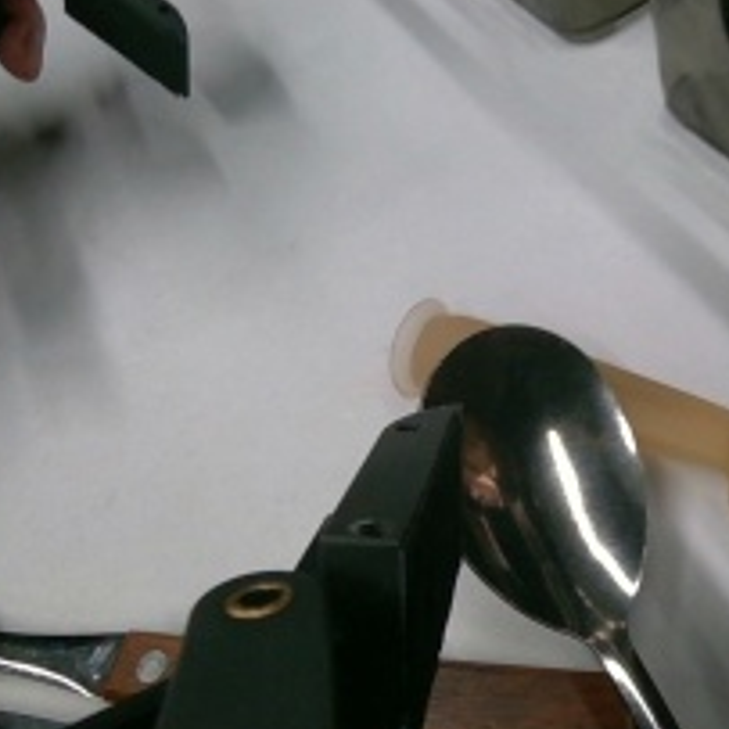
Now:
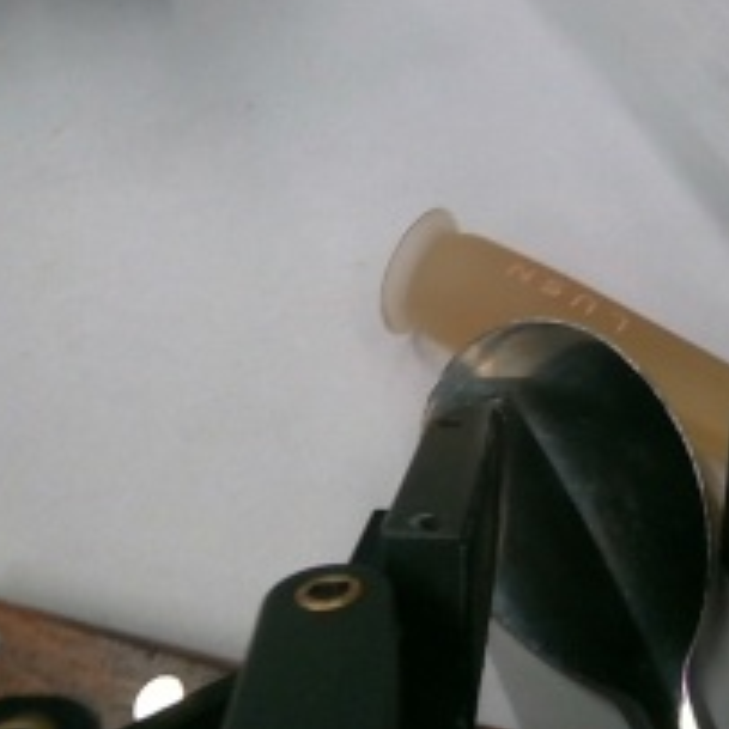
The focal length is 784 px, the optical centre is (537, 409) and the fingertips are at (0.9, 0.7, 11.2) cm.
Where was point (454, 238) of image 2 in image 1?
[444, 319]
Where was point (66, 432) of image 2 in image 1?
[193, 513]
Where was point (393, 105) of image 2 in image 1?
[396, 222]
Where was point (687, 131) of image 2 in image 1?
[625, 188]
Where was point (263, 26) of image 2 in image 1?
[296, 181]
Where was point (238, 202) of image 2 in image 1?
[292, 321]
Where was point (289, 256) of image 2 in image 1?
[331, 354]
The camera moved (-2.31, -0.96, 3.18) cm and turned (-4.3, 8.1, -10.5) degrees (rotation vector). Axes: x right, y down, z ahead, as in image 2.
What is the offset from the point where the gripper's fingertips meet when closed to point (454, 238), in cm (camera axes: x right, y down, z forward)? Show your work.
Same point in image 1: (444, 319)
Lens distortion: small
Without the rotation = (444, 319) rotated by (4.3, -8.1, 10.5) degrees = (352, 229)
Disparity in x = 352 - 454 = -102 px
Pixels from centre = 352 - 537 = -185 px
Depth = (focal length * move right - pixels from centre * move ahead) / disparity = (784 * (-2.31) - (-185) * 3.18) / (-102) = (-1811.04 - (-588.3)) / (-102) = -1222.74 / (-102) = 12.0 cm
Right of the camera = (x - centre x) * depth / focal length = (454 - 537) * 12.0 / 784 = -1.3 cm
Down from the camera = (y - centre y) * depth / focal length = (238 - 409) * 12.0 / 784 = -2.6 cm
Offset = (right, down, depth) - fingertips = (-1.3, -2.6, 12.0) - (0.9, 0.7, 11.2) = (-2.2, -3.3, 0.8) cm
Between the fingers? no
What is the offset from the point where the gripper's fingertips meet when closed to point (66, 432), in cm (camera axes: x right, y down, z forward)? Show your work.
Same point in image 1: (193, 513)
Lens distortion: small
Without the rotation = (193, 513) rotated by (4.3, -8.1, 10.5) degrees = (44, 380)
Disparity in y = 380 - 432 = -52 px
Pixels from centre = 380 - 409 = -29 px
Depth = (focal length * move down - pixels from centre * move ahead) / disparity = (784 * (-0.96) - (-29) * 3.18) / (-52) = (-752.64 - (-92.22)) / (-52) = -660.42 / (-52) = 12.7 cm
Right of the camera = (x - centre x) * depth / focal length = (66 - 537) * 12.7 / 784 = -7.6 cm
Down from the camera = (y - centre y) * depth / focal length = (432 - 409) * 12.7 / 784 = 0.4 cm
Offset = (right, down, depth) - fingertips = (-7.6, 0.4, 12.7) - (0.9, 0.7, 11.2) = (-8.5, -0.3, 1.5) cm
Between the fingers? no
